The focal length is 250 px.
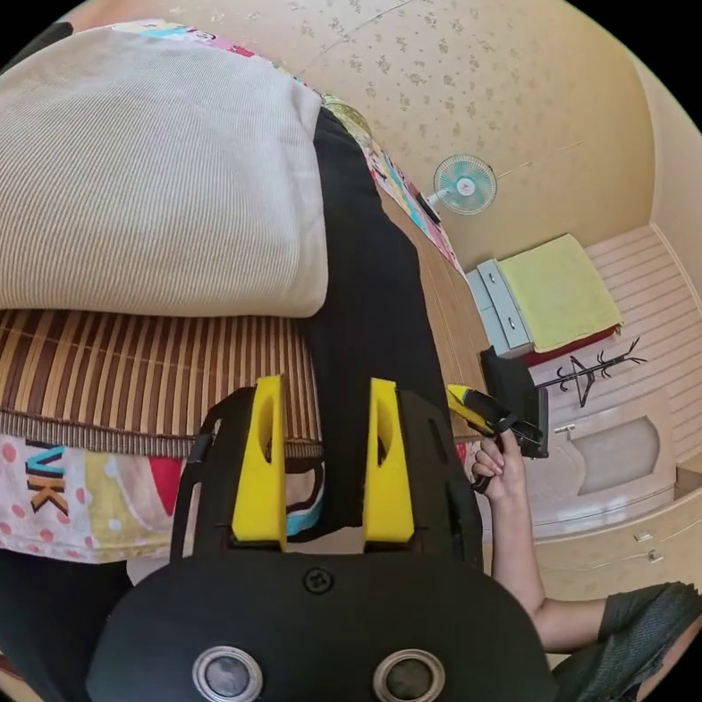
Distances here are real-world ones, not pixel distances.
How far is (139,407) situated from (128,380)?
0.019 m

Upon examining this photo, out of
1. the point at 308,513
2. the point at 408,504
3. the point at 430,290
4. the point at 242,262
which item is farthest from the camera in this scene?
the point at 430,290

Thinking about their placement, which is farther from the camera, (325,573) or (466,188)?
(466,188)

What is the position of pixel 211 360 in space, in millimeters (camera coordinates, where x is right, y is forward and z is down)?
(-102, 168, 5)

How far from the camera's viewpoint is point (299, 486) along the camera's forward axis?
0.612 feet

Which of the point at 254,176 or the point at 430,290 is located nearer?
the point at 254,176

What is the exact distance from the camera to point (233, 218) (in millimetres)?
137

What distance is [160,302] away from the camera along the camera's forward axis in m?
0.110

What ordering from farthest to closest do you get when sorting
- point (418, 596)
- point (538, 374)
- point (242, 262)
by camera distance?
point (538, 374)
point (242, 262)
point (418, 596)

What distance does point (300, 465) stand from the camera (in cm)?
19.2

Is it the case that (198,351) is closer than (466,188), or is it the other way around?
(198,351)

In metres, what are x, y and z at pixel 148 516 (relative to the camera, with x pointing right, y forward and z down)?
(-0.125, 0.100, 0.099)

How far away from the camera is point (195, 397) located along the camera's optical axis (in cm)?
14.8

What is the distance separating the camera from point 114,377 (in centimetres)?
11.1

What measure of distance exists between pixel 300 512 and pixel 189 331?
0.176 m

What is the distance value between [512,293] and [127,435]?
108.16 inches

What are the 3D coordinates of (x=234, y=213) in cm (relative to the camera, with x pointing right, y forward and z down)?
(-7.1, 13.8, -9.0)

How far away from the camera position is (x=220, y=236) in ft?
0.421

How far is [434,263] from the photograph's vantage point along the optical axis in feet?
3.230

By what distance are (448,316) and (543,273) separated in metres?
2.185

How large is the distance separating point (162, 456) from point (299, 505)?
0.121 metres

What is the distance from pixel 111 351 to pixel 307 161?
0.230 meters

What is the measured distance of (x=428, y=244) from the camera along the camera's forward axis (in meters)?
1.061
